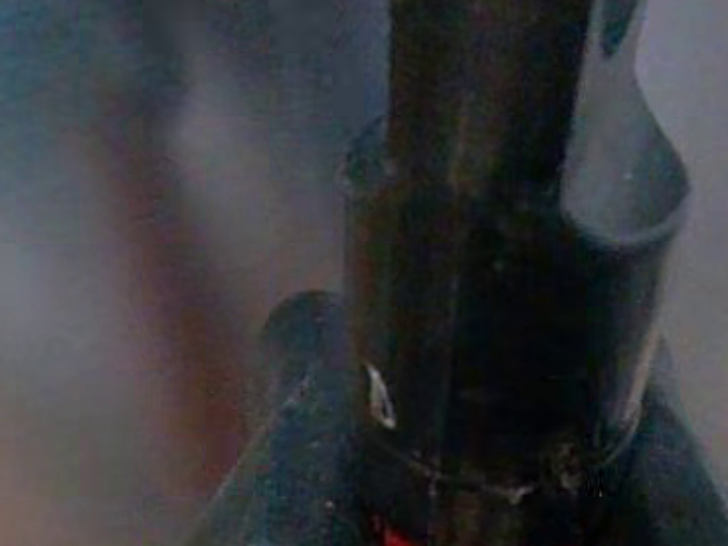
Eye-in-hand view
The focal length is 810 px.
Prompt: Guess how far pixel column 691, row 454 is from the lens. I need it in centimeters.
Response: 6.7

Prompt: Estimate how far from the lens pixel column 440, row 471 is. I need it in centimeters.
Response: 6.0

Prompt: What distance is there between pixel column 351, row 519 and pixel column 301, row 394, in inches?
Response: 0.6

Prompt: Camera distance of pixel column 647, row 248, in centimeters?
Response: 5.3

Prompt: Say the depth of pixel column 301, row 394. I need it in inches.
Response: 3.0

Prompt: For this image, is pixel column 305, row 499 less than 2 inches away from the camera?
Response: No

